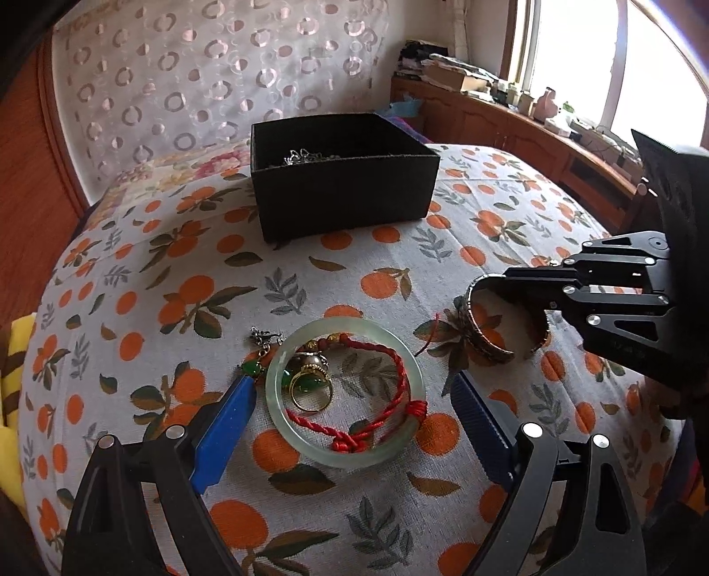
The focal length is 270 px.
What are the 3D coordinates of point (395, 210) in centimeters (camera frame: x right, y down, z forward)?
(3.1, -6.7, 19.2)

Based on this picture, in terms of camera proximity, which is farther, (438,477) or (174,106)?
(174,106)

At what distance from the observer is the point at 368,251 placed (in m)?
0.18

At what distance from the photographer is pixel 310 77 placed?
140.9 cm

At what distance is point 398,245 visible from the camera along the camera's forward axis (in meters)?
0.19

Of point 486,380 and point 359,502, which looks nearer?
point 359,502

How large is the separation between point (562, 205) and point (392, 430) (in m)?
0.36

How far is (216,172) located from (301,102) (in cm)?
120.1

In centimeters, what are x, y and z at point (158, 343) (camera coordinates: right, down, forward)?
(-11.6, 2.5, 13.0)

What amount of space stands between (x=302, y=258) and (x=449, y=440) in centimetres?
13.8

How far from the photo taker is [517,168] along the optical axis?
32.3 cm

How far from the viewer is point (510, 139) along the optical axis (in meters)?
1.05

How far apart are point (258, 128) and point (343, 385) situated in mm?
237

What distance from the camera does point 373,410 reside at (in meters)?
0.12

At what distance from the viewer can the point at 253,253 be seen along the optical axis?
0.579 ft

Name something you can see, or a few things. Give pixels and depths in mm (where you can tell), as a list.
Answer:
- black box (341, 177): 157 mm
- green-stone gold ring (310, 390)
- cluttered wooden sideboard (510, 119): 988 mm
- silver clasp (265, 344): 134 mm
- pale green jade bangle (346, 392)
- red cord bracelet (377, 417)

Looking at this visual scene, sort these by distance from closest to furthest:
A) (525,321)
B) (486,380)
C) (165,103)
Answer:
1. (486,380)
2. (525,321)
3. (165,103)

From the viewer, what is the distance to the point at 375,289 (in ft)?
0.53
